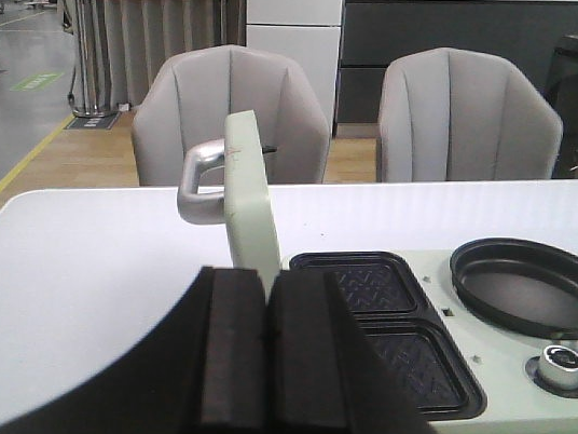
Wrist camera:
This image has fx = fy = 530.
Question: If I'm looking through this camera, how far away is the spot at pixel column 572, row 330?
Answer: The scene depth at the spot at pixel column 572, row 330 is 50.8 centimeters.

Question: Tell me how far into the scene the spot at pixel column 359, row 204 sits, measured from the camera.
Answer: From the viewpoint of this photo, the spot at pixel column 359, row 204 is 89.4 centimeters away.

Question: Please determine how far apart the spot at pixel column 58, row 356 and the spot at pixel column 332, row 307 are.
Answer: The spot at pixel column 332, row 307 lies at a distance from the spot at pixel column 58, row 356 of about 52.5 centimeters.

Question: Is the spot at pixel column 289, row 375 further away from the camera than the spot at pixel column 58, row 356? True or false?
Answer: false

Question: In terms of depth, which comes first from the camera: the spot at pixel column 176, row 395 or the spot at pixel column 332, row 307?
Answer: When the spot at pixel column 176, row 395 and the spot at pixel column 332, row 307 are compared by distance to the camera, the closer is the spot at pixel column 176, row 395.

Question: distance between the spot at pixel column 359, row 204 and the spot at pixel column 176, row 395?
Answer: The vector from the spot at pixel column 359, row 204 to the spot at pixel column 176, row 395 has a length of 83.3 centimeters.

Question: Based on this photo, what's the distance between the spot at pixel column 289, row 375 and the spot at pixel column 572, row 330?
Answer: Going straight from the spot at pixel column 289, row 375 to the spot at pixel column 572, row 330 covers 50.6 centimeters.

